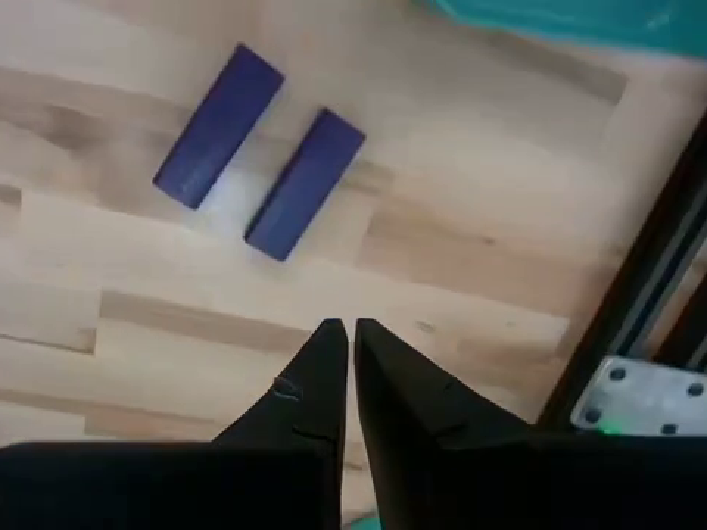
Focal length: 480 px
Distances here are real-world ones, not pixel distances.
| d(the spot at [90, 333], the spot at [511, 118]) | 252mm |
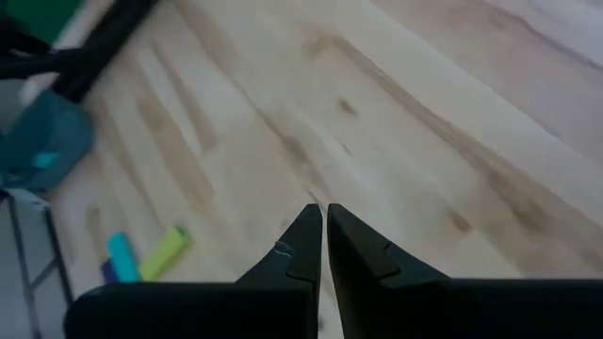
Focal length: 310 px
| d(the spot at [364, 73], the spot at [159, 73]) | 306mm |
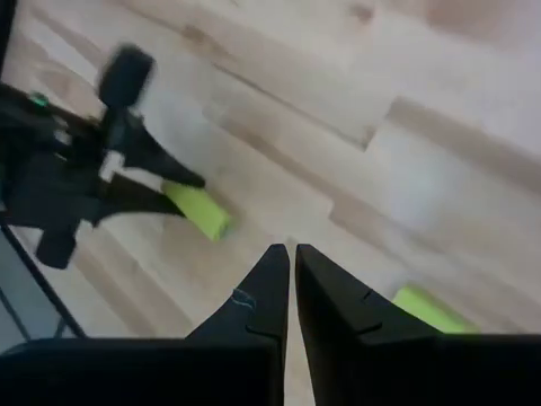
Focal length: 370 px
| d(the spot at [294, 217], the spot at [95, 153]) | 159mm |
